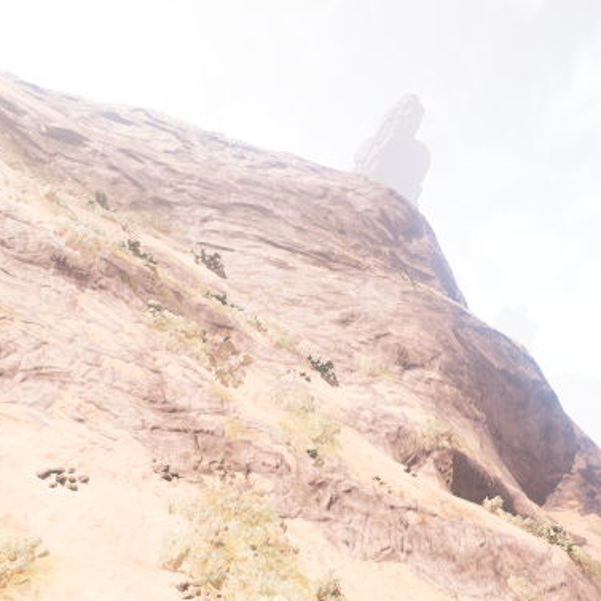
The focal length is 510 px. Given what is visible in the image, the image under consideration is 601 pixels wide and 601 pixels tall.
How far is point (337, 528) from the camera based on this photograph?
9281 millimetres

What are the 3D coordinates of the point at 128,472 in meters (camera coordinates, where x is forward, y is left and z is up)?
(7.88, 2.56, -2.62)

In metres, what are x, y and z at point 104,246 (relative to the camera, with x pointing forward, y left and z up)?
(13.06, 4.72, 1.29)

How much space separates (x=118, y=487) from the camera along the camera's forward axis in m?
7.39

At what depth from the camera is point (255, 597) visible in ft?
20.2

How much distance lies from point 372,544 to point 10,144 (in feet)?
62.6

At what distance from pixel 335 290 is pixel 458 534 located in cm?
1192

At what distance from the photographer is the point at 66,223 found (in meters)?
12.5

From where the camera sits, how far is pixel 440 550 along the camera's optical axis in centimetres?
1017

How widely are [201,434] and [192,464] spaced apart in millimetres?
755

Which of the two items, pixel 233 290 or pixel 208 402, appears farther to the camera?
pixel 233 290

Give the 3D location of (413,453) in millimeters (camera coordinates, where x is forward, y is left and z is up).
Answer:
(13814, -3195, -4281)

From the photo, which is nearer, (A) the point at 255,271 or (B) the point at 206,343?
(B) the point at 206,343

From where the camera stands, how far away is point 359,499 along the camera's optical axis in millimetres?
9959

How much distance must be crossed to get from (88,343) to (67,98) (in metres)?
30.0

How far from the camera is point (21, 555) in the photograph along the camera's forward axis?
4.98 m

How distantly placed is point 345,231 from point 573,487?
2000 centimetres

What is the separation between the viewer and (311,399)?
43.4 ft

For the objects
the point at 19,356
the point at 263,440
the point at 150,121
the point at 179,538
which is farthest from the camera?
the point at 150,121

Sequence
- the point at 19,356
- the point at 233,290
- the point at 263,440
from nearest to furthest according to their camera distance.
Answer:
1. the point at 19,356
2. the point at 263,440
3. the point at 233,290

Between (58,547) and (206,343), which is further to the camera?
(206,343)

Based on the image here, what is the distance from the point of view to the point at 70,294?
36.7 ft

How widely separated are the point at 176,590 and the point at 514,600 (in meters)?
8.16
